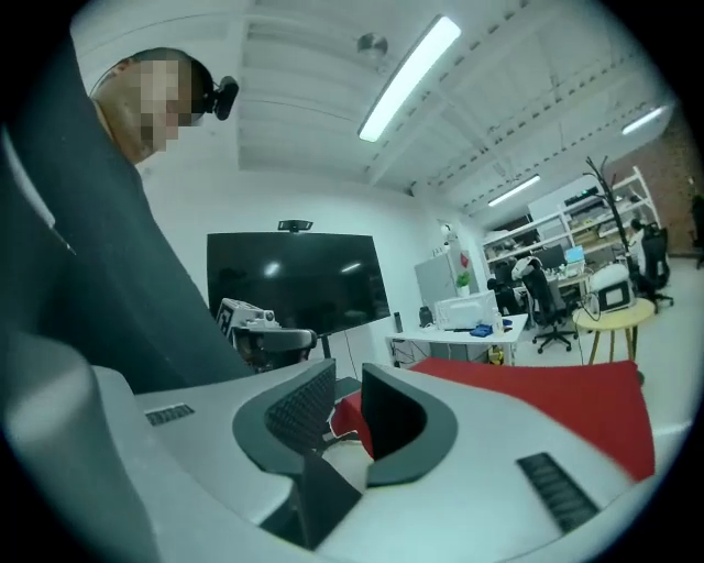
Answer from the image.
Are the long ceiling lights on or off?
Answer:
switched on
Which is the more distant of the point at (399, 327) and the large dark screen at (298, 280)?
Answer:
the point at (399, 327)
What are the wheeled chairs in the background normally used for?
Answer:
They're for sitting on while working at a desk.
Estimate, in the real 3D scene, the distance from the large dark screen at (298, 280) to the point at (404, 249). (Unit: m)
Answer:
about 1.60 m
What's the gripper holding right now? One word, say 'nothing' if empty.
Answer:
Nothing
Range to the point at (275, 346) (m)?
Answer:
about 0.23 m
